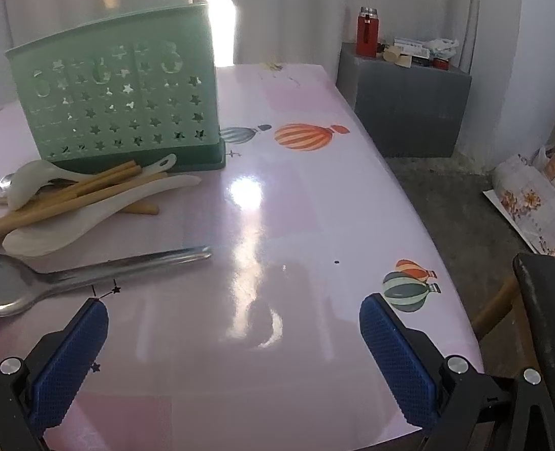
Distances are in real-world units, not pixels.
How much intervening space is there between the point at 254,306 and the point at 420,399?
0.115 metres

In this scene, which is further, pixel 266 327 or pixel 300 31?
pixel 300 31

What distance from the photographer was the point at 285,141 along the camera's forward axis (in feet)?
1.018

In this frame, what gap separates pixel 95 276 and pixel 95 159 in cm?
12.0

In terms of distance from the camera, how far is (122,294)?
0.168 metres

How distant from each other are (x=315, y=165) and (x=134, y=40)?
0.185 m

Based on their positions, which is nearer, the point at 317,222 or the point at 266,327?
the point at 266,327

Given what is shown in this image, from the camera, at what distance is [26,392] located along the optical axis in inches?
1.99

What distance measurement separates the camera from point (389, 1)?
3.254ft

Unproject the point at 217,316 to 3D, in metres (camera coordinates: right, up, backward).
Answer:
(-0.032, -0.050, -0.164)

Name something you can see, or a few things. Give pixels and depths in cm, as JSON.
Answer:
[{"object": "red flask", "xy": [366, 30], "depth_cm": 91.1}, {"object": "grey cabinet", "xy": [404, 110], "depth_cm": 105.0}]

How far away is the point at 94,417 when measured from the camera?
111mm

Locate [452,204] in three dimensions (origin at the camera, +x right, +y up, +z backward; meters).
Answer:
(0.636, 0.068, -1.001)

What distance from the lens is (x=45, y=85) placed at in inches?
7.07

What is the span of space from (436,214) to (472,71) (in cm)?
75.0

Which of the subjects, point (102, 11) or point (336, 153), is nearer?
point (336, 153)

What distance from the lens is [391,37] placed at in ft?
3.628

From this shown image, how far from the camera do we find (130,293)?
16.9cm
